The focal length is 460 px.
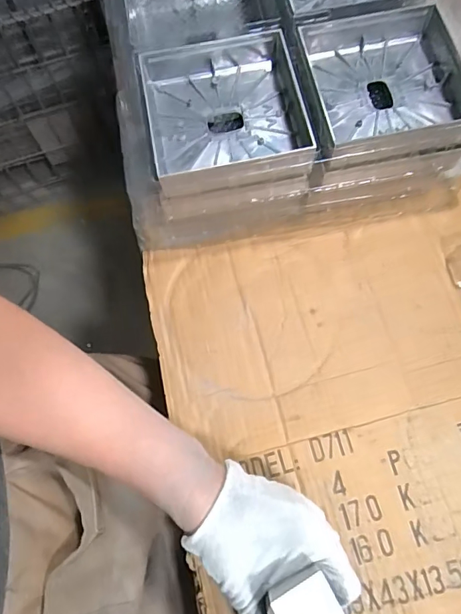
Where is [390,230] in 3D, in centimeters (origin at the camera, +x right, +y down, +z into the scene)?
(16.9, -8.1, 47.0)

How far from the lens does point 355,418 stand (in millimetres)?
411

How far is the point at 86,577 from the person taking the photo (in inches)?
13.18

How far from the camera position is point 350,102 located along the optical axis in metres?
0.424

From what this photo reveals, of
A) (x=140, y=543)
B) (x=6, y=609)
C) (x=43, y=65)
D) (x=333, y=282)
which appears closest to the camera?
(x=6, y=609)

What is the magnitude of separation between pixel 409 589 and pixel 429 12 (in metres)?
0.520

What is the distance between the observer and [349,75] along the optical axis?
440 millimetres

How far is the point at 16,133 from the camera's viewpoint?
1.132 m

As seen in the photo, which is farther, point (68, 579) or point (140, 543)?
point (140, 543)

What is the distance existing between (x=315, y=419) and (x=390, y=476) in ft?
0.254

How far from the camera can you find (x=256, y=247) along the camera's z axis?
47.2cm

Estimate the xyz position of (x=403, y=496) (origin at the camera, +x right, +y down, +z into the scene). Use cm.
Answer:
(14.7, 16.0, 39.1)

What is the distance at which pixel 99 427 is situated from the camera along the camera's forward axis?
0.295m

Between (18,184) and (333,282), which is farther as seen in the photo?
(18,184)

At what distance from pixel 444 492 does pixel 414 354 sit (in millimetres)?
119

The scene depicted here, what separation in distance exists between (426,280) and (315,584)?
0.994ft

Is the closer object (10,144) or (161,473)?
(161,473)

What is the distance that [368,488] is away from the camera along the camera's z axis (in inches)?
15.50

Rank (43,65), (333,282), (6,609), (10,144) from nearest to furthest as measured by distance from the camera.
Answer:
(6,609)
(333,282)
(43,65)
(10,144)

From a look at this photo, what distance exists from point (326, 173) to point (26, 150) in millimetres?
1011

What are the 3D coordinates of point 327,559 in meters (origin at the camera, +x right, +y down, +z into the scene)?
(0.060, 0.154, 0.285)

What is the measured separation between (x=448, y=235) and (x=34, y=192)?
1.171 meters

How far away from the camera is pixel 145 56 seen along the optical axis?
414 mm
